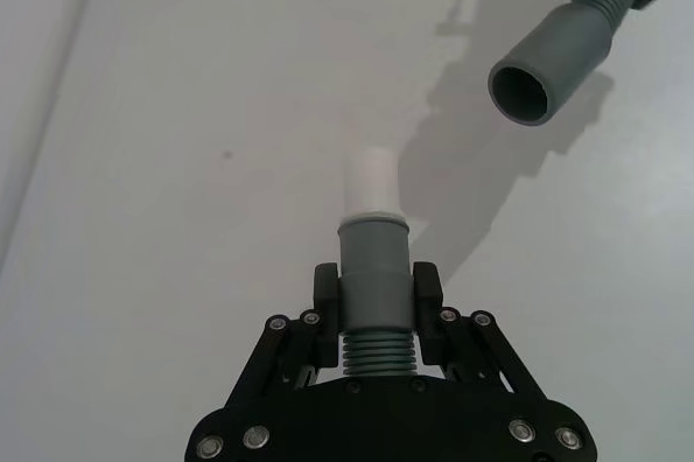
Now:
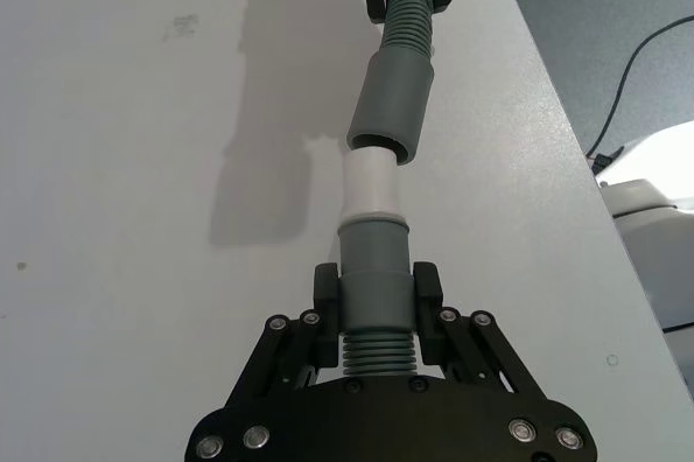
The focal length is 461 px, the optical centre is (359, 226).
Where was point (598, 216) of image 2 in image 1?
out of view
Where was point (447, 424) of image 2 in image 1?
on the gripper
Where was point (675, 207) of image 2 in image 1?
out of view
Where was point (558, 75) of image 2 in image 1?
out of view
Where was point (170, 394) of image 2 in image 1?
hidden
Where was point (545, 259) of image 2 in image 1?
out of view
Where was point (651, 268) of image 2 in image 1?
out of view
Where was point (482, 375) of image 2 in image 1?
on the gripper
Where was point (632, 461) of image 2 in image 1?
out of view
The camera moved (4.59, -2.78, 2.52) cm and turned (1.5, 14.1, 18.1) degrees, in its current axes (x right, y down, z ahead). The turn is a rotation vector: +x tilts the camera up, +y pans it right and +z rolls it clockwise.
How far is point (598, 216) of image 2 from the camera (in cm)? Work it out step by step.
Match in image 1: out of view, so can't triangulate
Estimated depth ~ 20.8 cm
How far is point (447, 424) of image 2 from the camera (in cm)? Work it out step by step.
Match in image 1: it moves with the camera, so can't triangulate
Estimated depth ~ 10.0 cm
